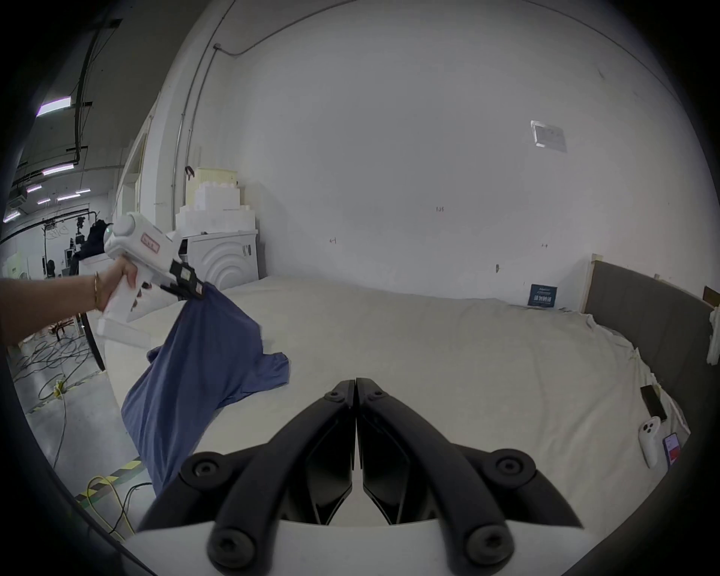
- deeper of pixel (x=507, y=360) and pixel (x=435, y=115): Pixel (x=435, y=115).
- d_depth(pixel (x=363, y=120), pixel (x=272, y=411)): 690mm.
- range to pixel (x=330, y=283): 1262mm.
- distance camera to pixel (x=297, y=298): 980mm.
- pixel (x=272, y=411)–pixel (x=504, y=395) distance: 492mm.
- estimated depth of pixel (x=504, y=395): 367mm.
- 3D dist pixel (x=330, y=283) to pixel (x=435, y=115): 1167mm.
